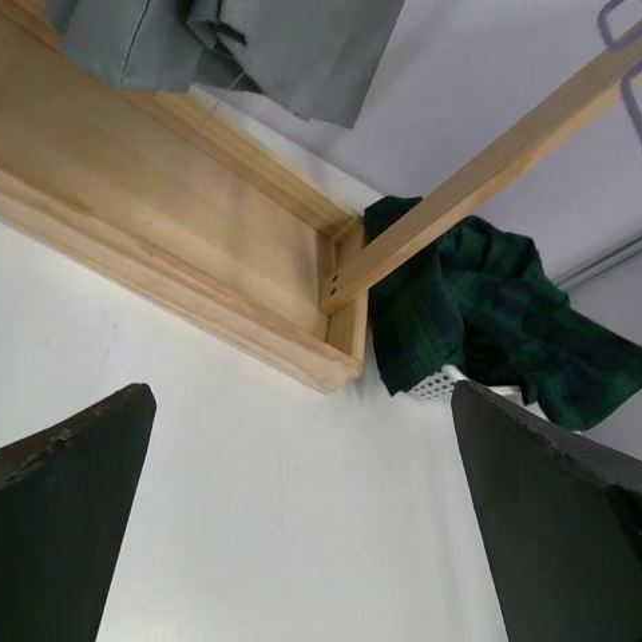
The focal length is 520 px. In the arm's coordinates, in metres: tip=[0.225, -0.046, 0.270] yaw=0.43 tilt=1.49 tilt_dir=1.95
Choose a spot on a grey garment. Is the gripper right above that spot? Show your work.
Grey garment: at (309, 54)
Going straight down, the gripper lands at: (56, 542)
Offset right in the image ≈ 0.036 m
Offset up in the image ≈ 0.280 m
Image right, in the arm's axes = (cos(yaw), sin(yaw)) = (cos(0.43), sin(0.43)) = (0.909, 0.417)
Image up, in the arm's axes = (-sin(yaw), cos(yaw)) = (-0.417, 0.909)
Move = offset right × image right + offset up × image up = 0.036 × (0.909, 0.417) + 0.280 × (-0.417, 0.909) = (-0.084, 0.270) m
Target = tip + move = (0.225, -0.046) + (-0.084, 0.270) = (0.141, 0.224) m
Distance to move = √((-0.084)² + 0.270²) = 0.283 m
Lined up (within 0.02 m)? 0.283 ≥ 0.02, so no
